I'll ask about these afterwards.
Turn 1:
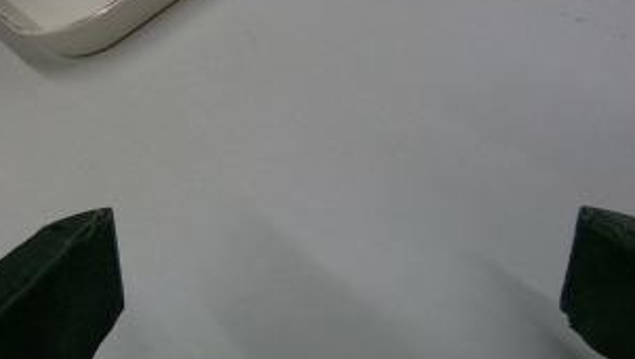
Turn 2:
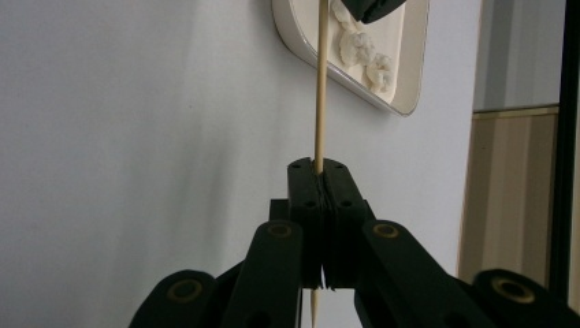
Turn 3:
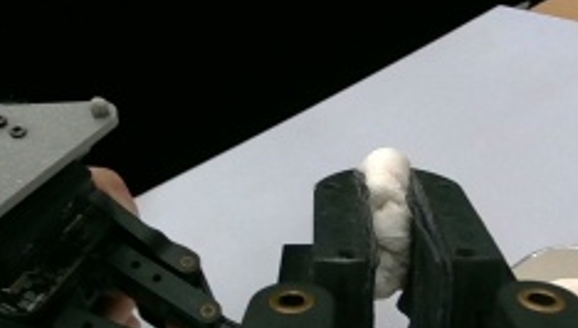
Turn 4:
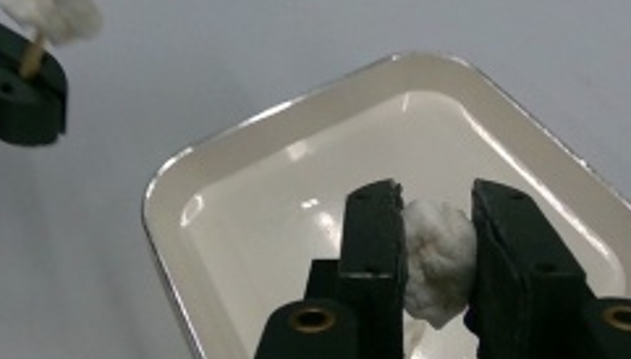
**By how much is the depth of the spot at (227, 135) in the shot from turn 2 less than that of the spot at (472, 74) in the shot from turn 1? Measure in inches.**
1.0 in

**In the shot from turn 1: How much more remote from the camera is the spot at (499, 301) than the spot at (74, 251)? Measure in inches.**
1.5 in

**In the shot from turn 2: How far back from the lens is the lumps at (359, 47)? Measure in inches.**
6.7 in

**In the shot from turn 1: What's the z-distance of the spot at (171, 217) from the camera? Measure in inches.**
5.5 in

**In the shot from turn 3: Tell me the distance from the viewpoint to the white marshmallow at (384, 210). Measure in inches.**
4.1 in

